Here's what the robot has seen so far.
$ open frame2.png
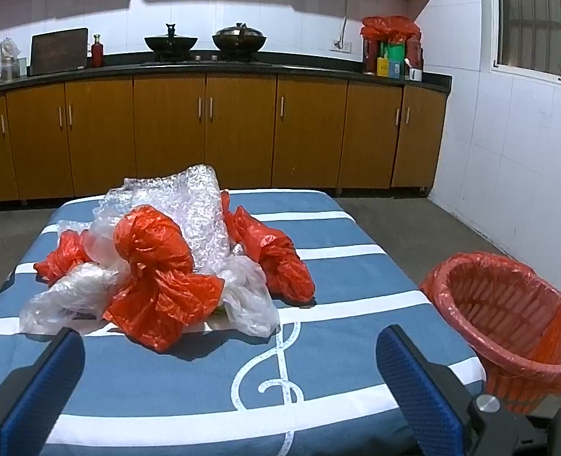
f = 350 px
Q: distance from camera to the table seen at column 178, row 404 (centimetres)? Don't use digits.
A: twenty-six centimetres
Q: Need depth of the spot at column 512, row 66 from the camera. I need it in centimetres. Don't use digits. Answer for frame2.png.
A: one hundred sixty-two centimetres
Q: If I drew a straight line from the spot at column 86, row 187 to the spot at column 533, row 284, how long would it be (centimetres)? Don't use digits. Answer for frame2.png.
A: one hundred ninety-eight centimetres
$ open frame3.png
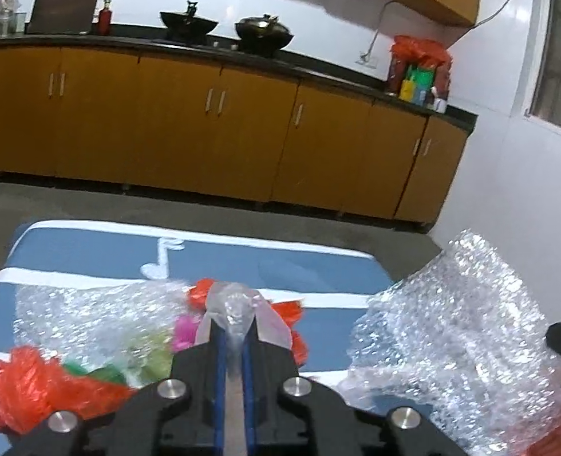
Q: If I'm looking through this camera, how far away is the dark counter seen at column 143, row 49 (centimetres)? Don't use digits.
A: one hundred thirty-three centimetres
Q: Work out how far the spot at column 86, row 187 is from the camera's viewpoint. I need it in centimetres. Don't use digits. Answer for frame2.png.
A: one hundred seventy-three centimetres
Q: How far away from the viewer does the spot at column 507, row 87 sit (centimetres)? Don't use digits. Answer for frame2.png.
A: one hundred fifty-four centimetres
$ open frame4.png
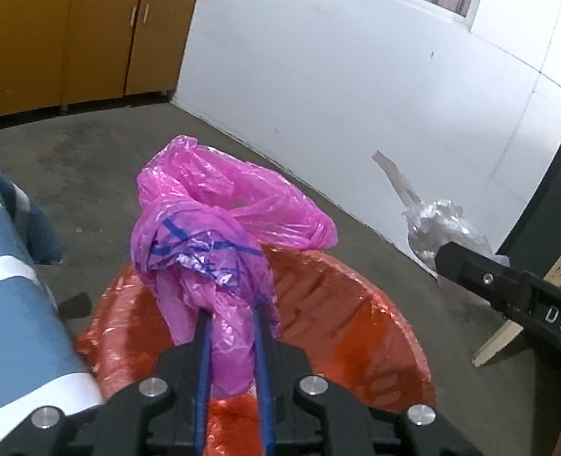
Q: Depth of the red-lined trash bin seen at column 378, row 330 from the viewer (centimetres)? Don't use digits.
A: thirty-four centimetres
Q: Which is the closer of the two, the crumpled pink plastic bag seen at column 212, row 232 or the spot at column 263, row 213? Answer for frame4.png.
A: the crumpled pink plastic bag seen at column 212, row 232
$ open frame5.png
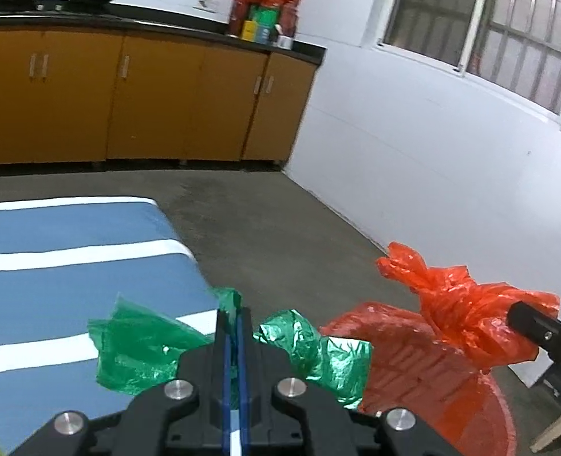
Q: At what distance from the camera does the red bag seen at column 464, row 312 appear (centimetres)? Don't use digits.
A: twenty-one centimetres
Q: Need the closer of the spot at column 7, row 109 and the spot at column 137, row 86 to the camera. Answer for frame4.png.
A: the spot at column 7, row 109
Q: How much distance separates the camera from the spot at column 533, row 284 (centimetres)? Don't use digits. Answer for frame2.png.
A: fifty centimetres
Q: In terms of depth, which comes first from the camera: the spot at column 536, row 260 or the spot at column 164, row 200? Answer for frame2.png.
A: the spot at column 164, row 200
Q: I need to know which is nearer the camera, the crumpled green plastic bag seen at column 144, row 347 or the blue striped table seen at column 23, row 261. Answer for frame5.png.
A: the crumpled green plastic bag
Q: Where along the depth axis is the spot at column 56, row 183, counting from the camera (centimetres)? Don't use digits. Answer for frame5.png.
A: one hundred thirty-eight centimetres
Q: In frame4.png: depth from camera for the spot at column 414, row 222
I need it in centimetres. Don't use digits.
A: nineteen centimetres
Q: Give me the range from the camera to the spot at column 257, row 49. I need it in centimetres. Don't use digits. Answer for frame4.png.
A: one hundred fifty-eight centimetres
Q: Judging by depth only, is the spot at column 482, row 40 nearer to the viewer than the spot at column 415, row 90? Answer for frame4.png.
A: yes
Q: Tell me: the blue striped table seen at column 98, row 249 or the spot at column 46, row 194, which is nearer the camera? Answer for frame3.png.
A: the blue striped table seen at column 98, row 249
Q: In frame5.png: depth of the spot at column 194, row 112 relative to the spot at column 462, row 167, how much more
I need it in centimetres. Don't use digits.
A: thirty-one centimetres
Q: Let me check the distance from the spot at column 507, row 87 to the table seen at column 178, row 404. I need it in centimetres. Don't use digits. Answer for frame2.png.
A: two hundred nine centimetres
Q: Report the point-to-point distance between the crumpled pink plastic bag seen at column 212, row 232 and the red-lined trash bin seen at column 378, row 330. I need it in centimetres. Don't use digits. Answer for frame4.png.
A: twenty-eight centimetres
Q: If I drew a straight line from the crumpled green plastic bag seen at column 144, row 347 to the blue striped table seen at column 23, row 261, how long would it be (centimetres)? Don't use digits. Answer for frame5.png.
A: twenty-nine centimetres
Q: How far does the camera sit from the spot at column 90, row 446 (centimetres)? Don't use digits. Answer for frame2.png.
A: twenty centimetres
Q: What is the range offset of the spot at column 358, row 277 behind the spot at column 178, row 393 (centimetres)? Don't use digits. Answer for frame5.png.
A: one hundred forty-three centimetres
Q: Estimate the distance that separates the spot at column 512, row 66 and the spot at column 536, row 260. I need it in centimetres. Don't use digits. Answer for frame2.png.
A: one hundred thirteen centimetres
